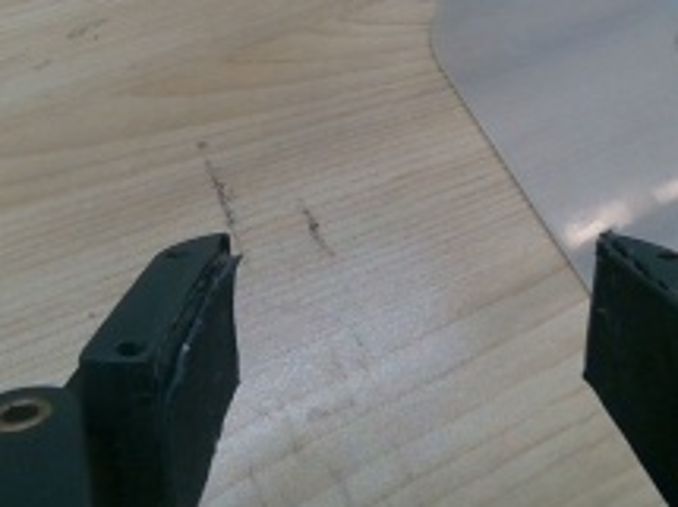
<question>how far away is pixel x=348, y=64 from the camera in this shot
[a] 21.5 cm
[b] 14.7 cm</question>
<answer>a</answer>
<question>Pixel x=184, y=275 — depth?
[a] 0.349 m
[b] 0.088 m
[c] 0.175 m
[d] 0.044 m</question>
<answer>b</answer>
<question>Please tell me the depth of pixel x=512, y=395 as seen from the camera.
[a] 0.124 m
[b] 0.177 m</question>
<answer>b</answer>
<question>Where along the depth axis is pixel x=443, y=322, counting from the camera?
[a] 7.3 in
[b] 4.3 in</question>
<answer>a</answer>
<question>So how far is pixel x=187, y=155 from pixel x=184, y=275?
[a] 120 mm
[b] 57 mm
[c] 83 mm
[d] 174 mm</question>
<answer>a</answer>
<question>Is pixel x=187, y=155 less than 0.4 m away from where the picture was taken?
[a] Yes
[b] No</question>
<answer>a</answer>
